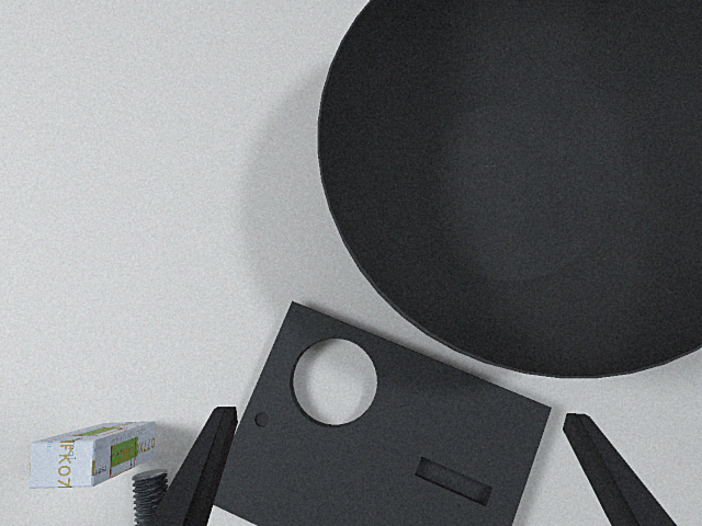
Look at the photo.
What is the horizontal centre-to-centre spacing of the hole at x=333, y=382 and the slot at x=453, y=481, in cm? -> 9 cm
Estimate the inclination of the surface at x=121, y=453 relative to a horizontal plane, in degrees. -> 90°
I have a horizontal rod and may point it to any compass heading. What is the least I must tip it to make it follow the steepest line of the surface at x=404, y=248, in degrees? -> 41°
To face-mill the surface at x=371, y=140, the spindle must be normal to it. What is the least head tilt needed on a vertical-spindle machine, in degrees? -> 48°
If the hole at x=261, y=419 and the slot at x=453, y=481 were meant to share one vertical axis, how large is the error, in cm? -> 12 cm
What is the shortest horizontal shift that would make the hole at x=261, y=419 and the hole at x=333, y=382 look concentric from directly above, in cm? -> 5 cm
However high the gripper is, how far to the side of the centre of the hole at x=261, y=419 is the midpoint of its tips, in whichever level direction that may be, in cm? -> 8 cm
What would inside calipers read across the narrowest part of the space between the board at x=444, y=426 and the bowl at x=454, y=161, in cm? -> 3 cm
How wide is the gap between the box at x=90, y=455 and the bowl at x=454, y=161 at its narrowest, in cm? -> 15 cm
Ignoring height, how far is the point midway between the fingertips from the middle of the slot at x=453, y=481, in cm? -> 7 cm
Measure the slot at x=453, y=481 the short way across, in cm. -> 1 cm
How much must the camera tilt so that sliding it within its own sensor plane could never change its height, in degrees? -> 10°
